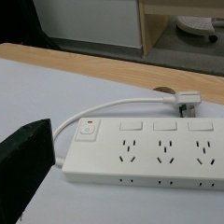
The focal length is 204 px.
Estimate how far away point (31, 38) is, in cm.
148.9
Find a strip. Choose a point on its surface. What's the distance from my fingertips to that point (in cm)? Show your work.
Where the fingertips would meet: at (145, 123), depth ≈ 11.2 cm
Strip: at (160, 151), depth ≈ 23.7 cm
Forward = object depth − fingertip depth = 23.7 − 11.2 = 12.5 cm
Right of the fingertips ≈ 2.8 cm
Down from the fingertips ≈ 4.0 cm
Total distance = √(forward² + right² + down²) = √(12.5² + 2.8² + 4.0²) = 13.4 cm
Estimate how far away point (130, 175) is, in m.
0.22
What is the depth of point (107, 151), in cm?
24.6
